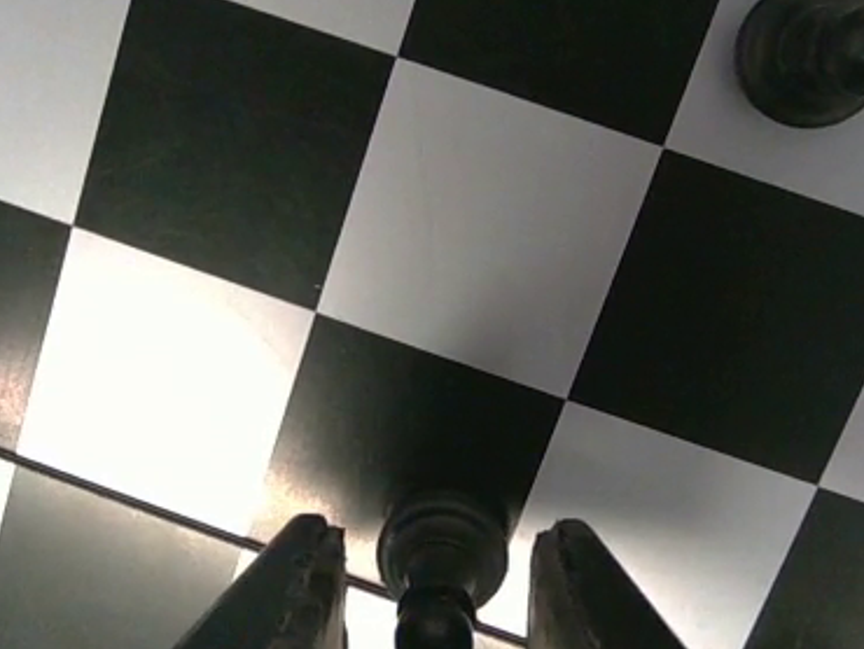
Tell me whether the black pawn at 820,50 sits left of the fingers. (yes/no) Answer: no
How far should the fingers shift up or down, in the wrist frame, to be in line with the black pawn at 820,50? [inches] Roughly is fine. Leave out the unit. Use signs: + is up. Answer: 2
